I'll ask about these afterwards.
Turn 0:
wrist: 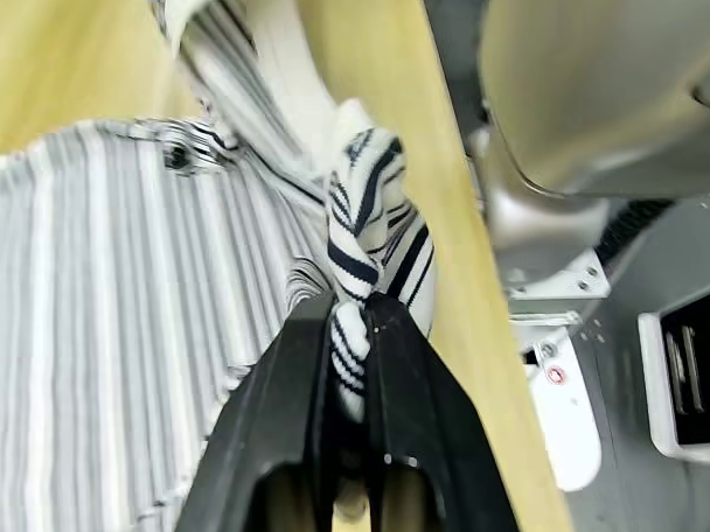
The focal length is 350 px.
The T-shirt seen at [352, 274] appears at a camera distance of 7.4 cm.
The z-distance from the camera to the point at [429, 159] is 27.6 cm.
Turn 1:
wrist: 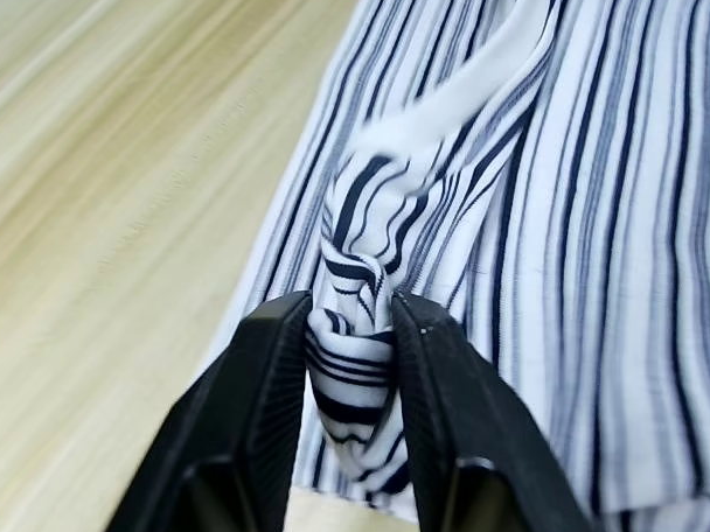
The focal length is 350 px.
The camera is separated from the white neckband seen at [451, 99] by 14.9 cm.
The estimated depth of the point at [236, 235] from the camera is 15.5 cm.
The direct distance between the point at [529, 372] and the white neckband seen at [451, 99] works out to 11.1 cm.
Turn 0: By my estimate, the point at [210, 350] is 19.7 cm from the camera.
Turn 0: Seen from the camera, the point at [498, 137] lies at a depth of 25.1 cm.
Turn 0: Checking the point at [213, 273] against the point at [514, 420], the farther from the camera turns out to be the point at [213, 273].
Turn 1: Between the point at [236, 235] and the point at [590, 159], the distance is 14.3 cm.
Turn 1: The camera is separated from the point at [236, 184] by 16.6 cm.
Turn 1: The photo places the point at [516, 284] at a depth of 11.8 cm.
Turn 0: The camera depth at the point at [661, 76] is 12.6 cm.
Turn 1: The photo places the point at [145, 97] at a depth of 20.5 cm.
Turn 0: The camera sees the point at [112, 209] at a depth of 24.1 cm.
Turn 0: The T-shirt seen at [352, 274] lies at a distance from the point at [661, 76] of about 13.9 cm.
